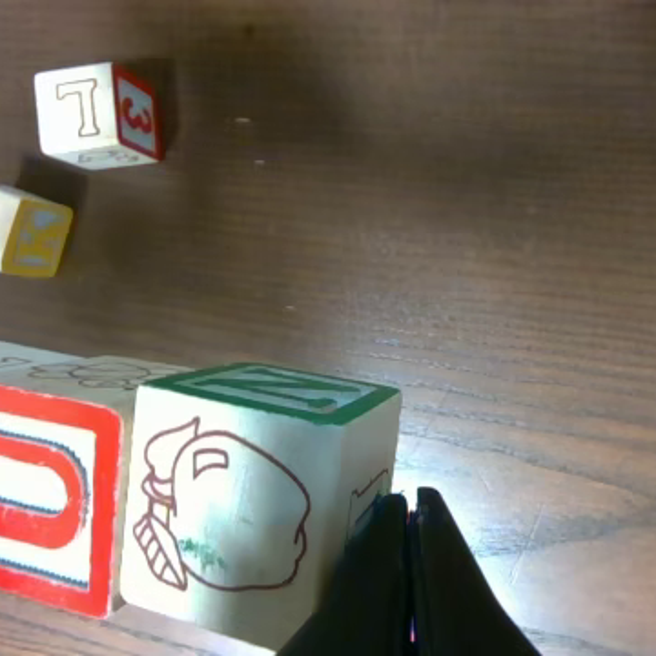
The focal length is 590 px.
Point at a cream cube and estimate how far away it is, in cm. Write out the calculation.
Position in the image: (93, 99)
Edges: (38, 123), (155, 109)
Span in the image = sqrt((155 - 38)^2 + (123 - 109)^2) = 118 px
Physical span ≈ 4.1 cm
Distance from the camera = focal length * physical span / span in the image = 590 * 4.1 / 118 = 20.5 cm
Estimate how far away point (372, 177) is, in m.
0.22
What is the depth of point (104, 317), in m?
0.24
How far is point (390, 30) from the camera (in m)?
0.22
